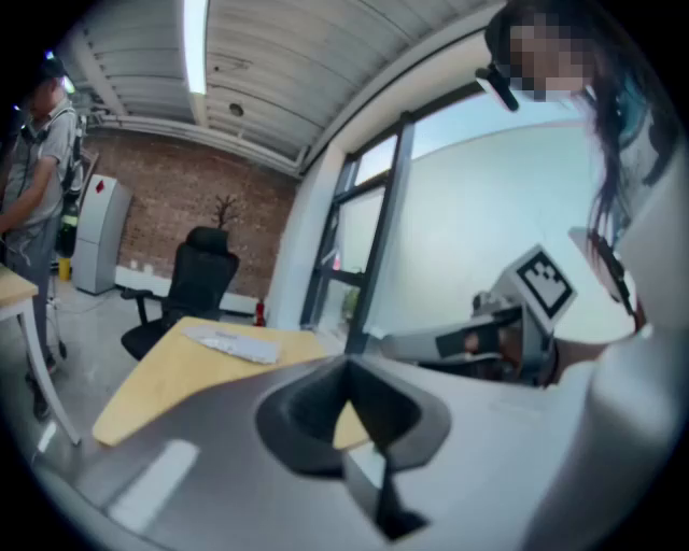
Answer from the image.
- Need depth of point column 365, row 288 from the camera.
[A] 0.989 m
[B] 1.933 m
- A
- Of point column 228, row 223 and point column 280, row 356, which is a longer way from the camera?
[A] point column 228, row 223
[B] point column 280, row 356
- A
- Point column 335, row 245 and point column 435, row 137: which is further from the camera?
[A] point column 335, row 245
[B] point column 435, row 137
- A
- depth check: point column 398, row 199 beyond point column 219, row 181?
[A] Yes
[B] No
- B
- In three-dimensional space, how far apart are point column 228, row 223 and point column 435, row 137?
[A] 10.076 m
[B] 1.418 m
[C] 5.242 m
[D] 2.727 m
- D
- distance from point column 365, row 288 to point column 280, row 356?
[A] 0.443 m
[B] 0.313 m
[C] 0.627 m
- C
